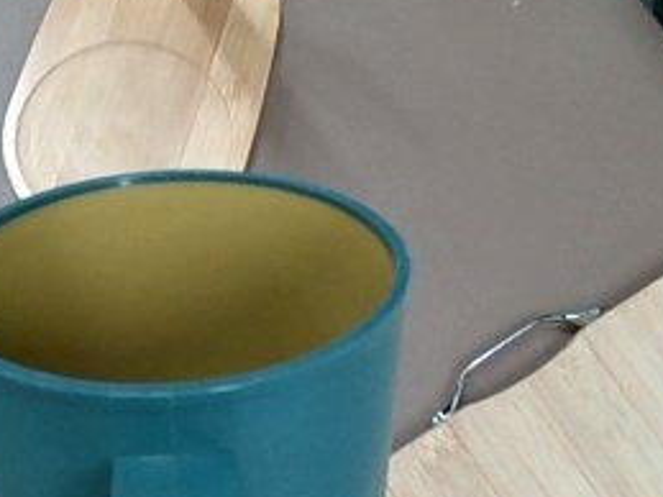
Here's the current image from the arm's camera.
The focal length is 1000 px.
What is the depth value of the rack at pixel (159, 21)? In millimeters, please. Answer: 580
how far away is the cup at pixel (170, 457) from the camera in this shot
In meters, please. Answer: 0.135
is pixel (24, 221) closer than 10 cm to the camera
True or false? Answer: False.
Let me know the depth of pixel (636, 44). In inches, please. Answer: 24.4
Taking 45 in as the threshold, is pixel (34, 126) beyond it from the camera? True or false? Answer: False.
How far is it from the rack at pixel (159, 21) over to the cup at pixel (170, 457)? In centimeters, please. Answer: 47.9
